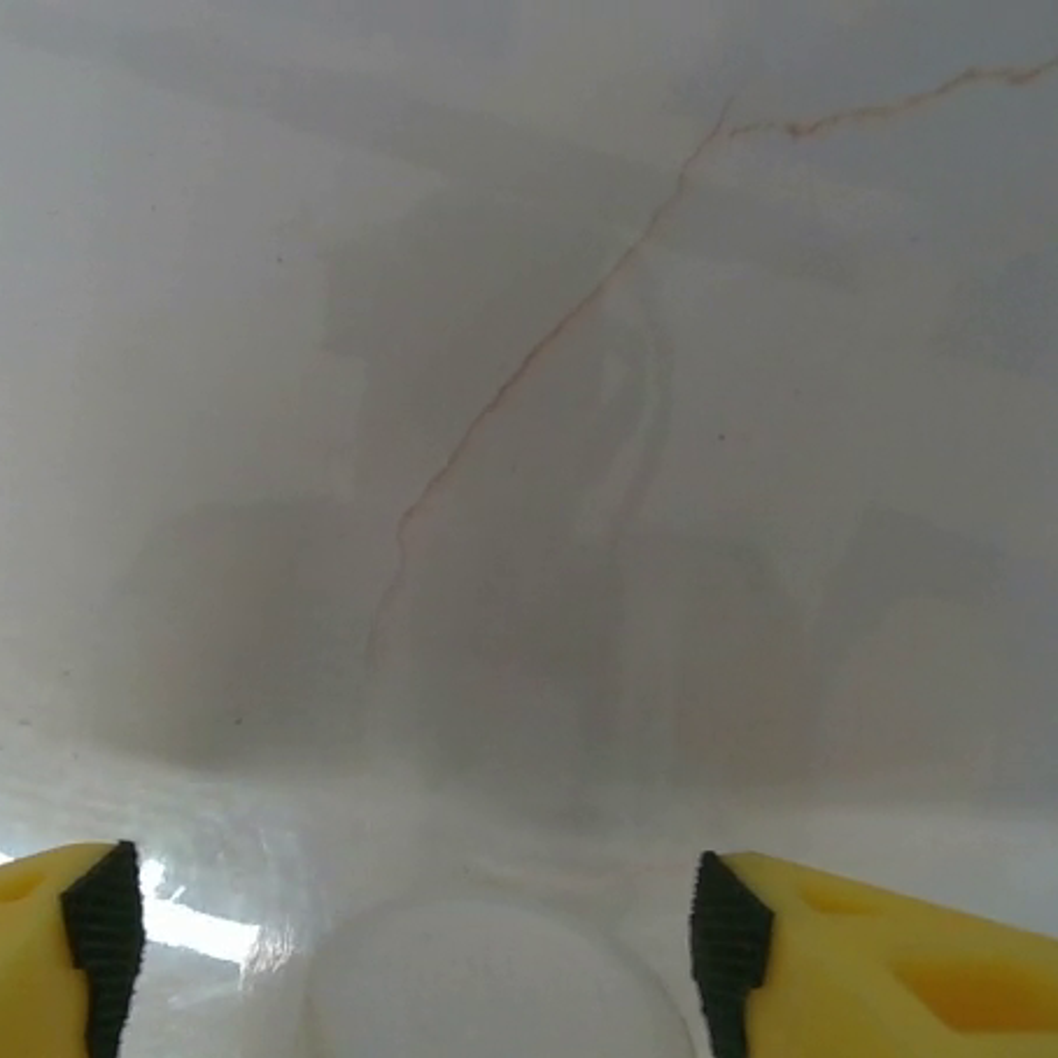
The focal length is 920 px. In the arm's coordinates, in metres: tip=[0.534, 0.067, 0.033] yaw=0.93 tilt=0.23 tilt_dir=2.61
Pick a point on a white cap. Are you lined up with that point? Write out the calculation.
White cap: at (453, 1007)
Spot straight below the gripper: (420, 826)
Offset right in the picture ≈ 0.004 m
Offset up in the picture ≈ -0.024 m
Picture right, in the arm's axes = (cos(yaw), sin(yaw)) = (cos(0.93), sin(0.93)) = (0.598, 0.802)
Picture up, in the arm's axes = (-sin(yaw), cos(yaw)) = (-0.802, 0.598)
Move = offset right * picture right + offset up * picture up = 0.004 * (0.598, 0.802) + (-0.024) * (-0.802, 0.598) = (0.022, -0.011) m
Goal = tip + move = (0.534, 0.067) + (0.022, -0.011) = (0.556, 0.056) m
Distance to move = sqrt(0.022^2 + (-0.011)^2) = 0.025 m
Lined up (within 0.02 m)? 0.025 >= 0.02, so no
